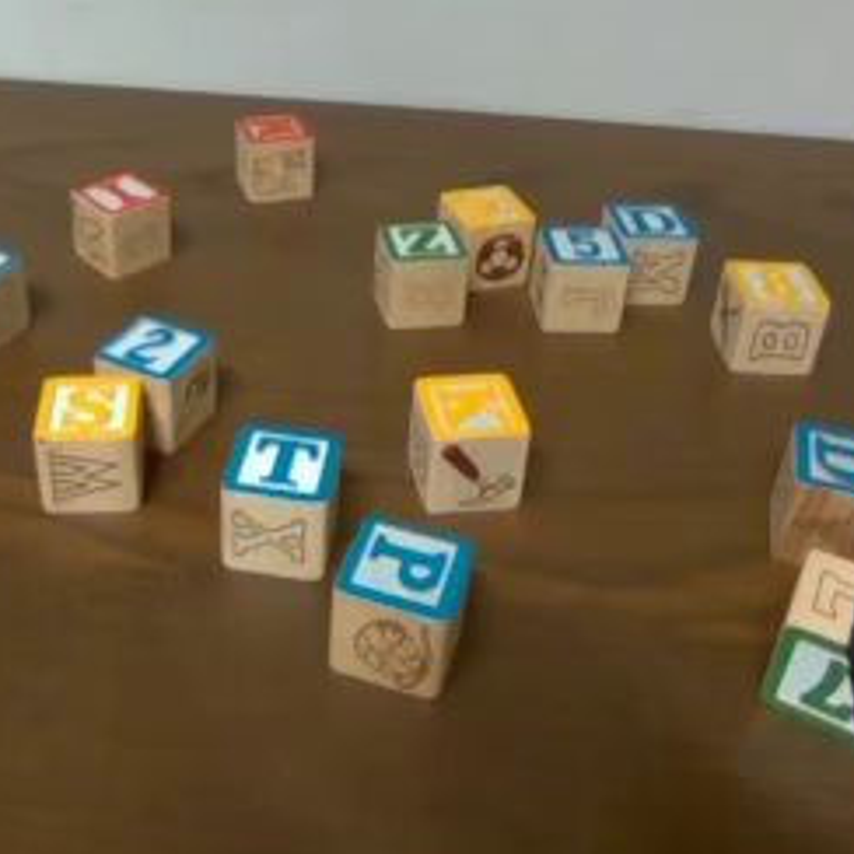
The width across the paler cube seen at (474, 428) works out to 3.6 centimeters.
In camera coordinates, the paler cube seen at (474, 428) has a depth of 34.1 centimeters.
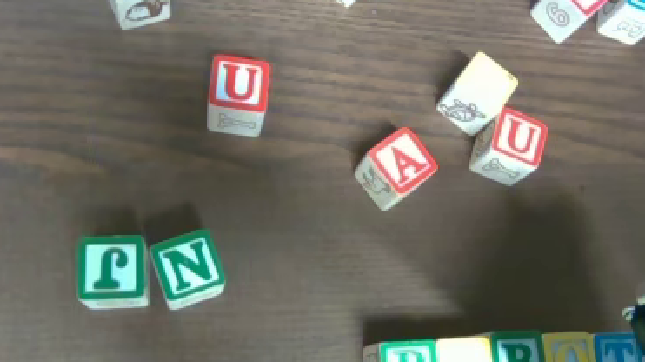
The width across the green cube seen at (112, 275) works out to 3.1 centimeters.
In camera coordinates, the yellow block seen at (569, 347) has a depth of 29.5 centimeters.
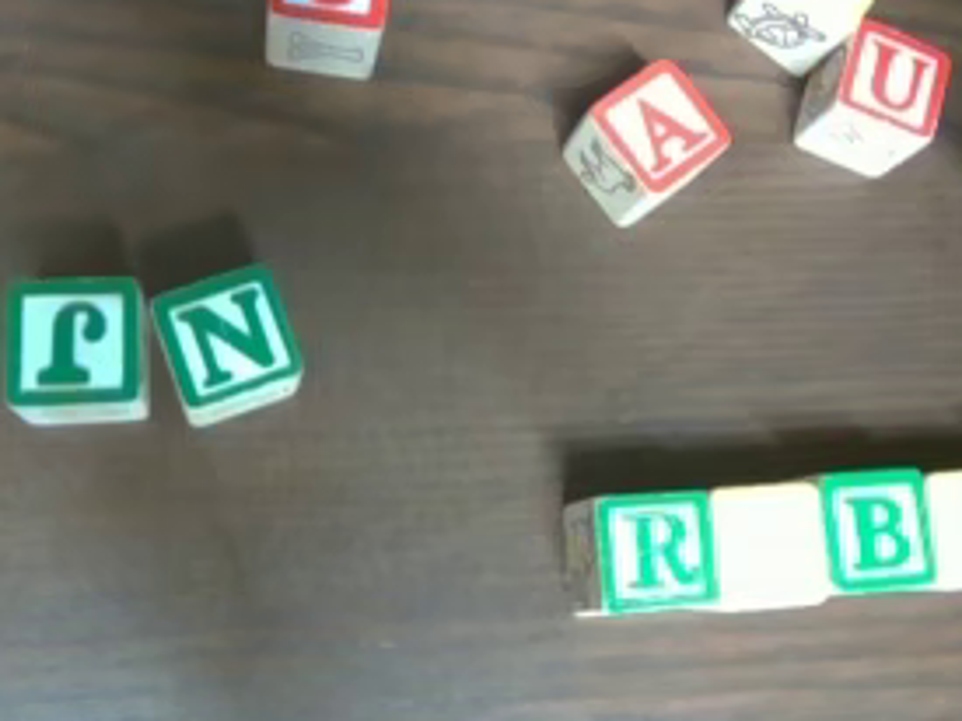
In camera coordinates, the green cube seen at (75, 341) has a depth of 26.2 centimeters.
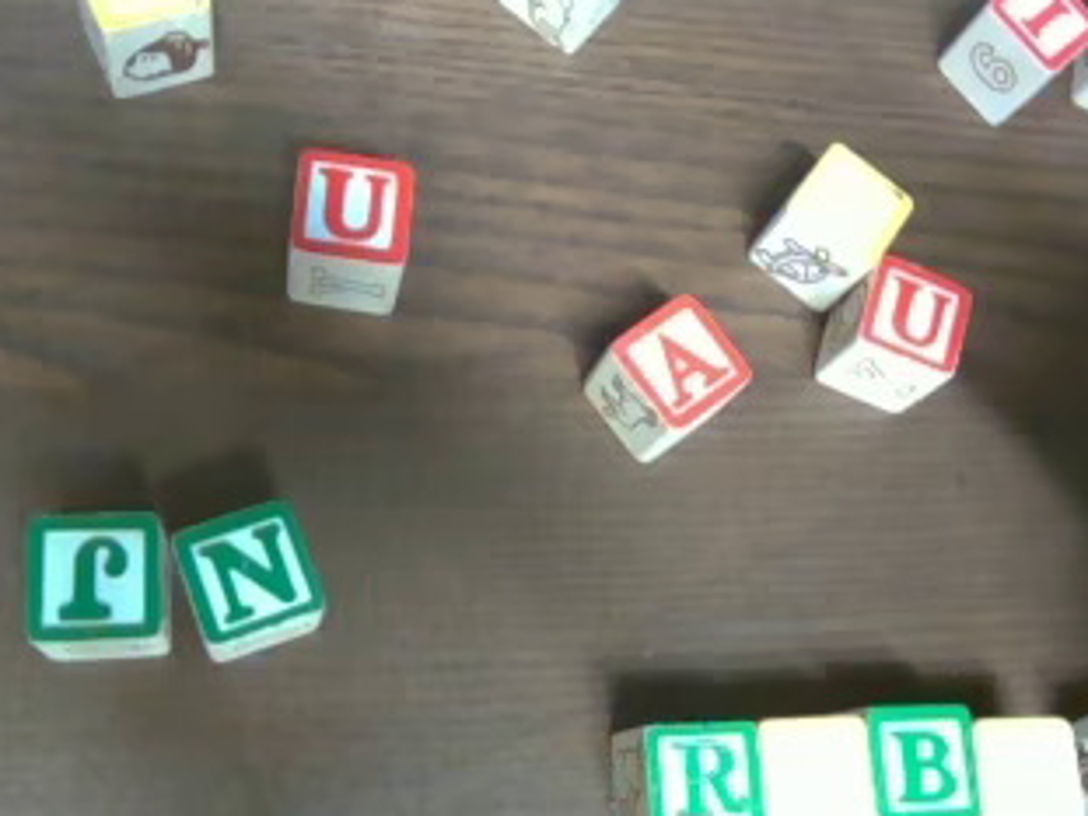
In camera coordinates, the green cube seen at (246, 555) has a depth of 26.9 centimeters.
